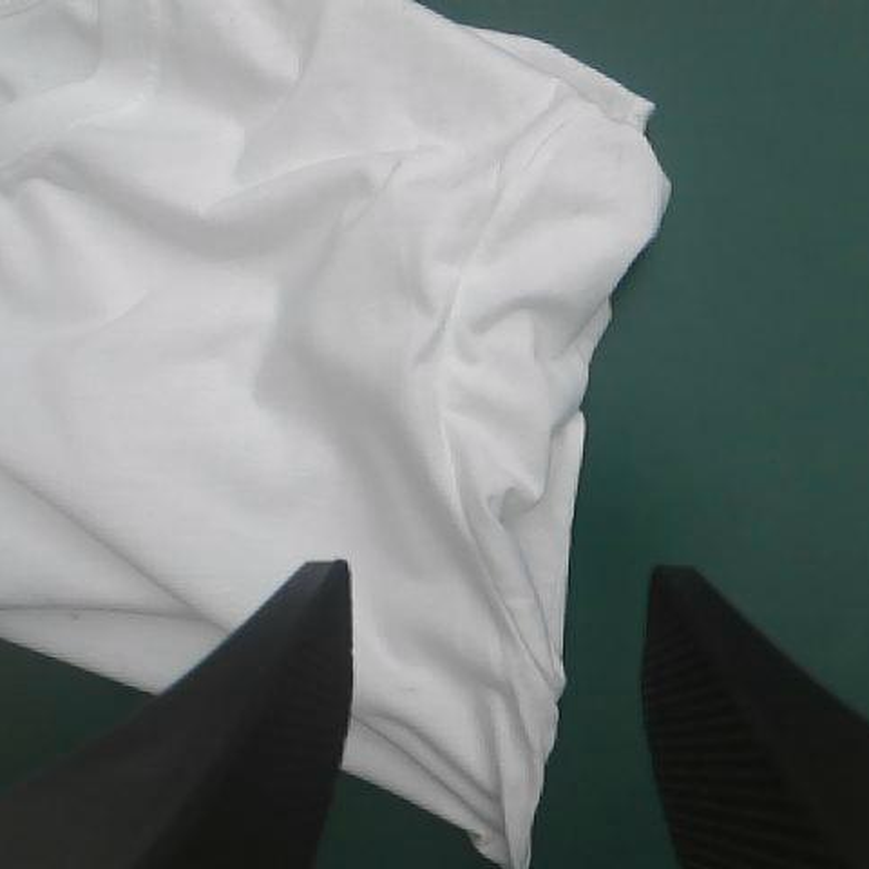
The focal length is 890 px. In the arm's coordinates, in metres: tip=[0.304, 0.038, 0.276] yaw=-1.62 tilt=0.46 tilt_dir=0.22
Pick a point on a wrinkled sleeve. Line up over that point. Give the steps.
Wrinkled sleeve: at (511, 361)
Going straight down, the gripper lands at: (560, 528)
Gap right in the image ≈ -0.018 m
Gap up in the image ≈ 0.058 m
Image right, in the arm's axes = (cos(yaw), sin(yaw)) = (cos(-1.62), sin(-1.62)) = (-0.049, -0.999)
Image up, in the arm's axes = (-sin(yaw), cos(yaw)) = (0.999, -0.049)
Move = gap right × image right + gap up × image up = -0.018 × (-0.049, -0.999) + 0.058 × (0.999, -0.049) = (0.059, 0.015) m
Goal = tip + move = (0.304, 0.038) + (0.059, 0.015) = (0.363, 0.053) m
Distance to move = √(0.059² + 0.015²) = 0.061 m
Lined up already (within 0.02 m)? 0.061 ≥ 0.02, so no
